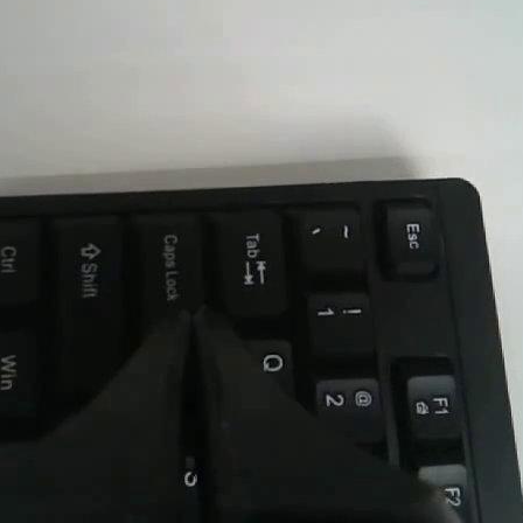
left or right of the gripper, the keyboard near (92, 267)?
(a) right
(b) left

(b) left

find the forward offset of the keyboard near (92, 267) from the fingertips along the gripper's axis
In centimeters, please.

1.9 cm

